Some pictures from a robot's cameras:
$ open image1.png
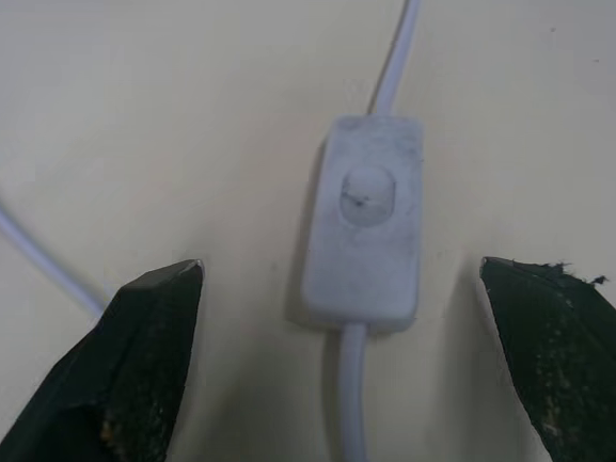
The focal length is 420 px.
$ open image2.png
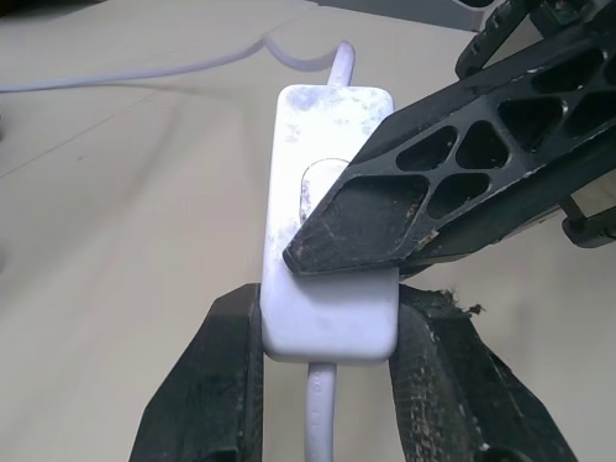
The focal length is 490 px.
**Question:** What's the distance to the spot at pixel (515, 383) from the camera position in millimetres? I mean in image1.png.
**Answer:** ~84 millimeters.

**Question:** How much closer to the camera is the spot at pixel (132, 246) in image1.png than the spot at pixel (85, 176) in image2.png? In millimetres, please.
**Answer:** 177 millimeters.

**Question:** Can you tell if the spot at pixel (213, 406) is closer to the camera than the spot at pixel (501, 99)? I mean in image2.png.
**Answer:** Yes.

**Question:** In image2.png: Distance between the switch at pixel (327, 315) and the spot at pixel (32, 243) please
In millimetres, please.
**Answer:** ~215 millimeters.

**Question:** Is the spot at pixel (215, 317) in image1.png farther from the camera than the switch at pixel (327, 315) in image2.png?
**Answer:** Yes.

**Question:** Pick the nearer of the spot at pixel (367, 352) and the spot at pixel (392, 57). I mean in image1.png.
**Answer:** The spot at pixel (367, 352).

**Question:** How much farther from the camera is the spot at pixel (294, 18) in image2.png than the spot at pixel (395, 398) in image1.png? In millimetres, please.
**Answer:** 459 millimeters.

